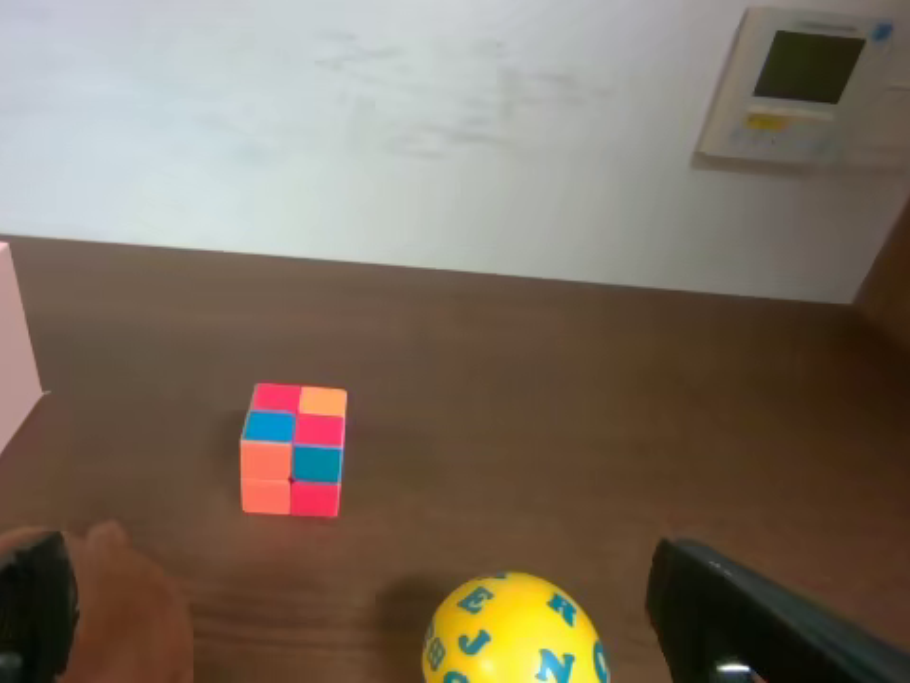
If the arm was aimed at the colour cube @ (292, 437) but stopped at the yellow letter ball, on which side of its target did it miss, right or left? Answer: right
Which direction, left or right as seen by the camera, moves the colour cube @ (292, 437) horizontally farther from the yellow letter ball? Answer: left
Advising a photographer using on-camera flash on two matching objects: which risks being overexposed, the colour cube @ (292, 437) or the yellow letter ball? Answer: the yellow letter ball
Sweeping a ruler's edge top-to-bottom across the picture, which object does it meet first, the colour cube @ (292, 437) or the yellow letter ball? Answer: the colour cube
